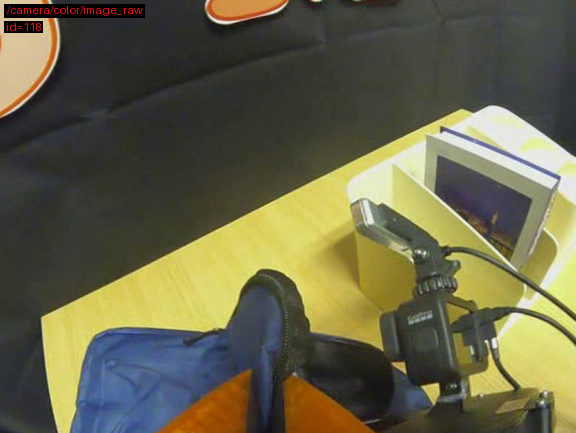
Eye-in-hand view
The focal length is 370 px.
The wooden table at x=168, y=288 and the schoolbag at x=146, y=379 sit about 0.24 m from each other.
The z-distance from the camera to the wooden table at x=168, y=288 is 0.57 m.
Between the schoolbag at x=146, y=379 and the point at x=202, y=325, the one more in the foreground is the schoolbag at x=146, y=379.
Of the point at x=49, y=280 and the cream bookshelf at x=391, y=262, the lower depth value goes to the cream bookshelf at x=391, y=262.
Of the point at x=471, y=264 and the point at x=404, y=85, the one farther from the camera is the point at x=404, y=85.
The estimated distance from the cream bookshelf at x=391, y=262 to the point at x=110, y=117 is 0.40 m.
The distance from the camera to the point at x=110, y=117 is 0.41 m.
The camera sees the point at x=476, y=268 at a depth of 0.39 m.
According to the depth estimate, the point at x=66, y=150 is 0.40 m from the camera.
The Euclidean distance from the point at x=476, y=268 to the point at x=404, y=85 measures 0.46 m.
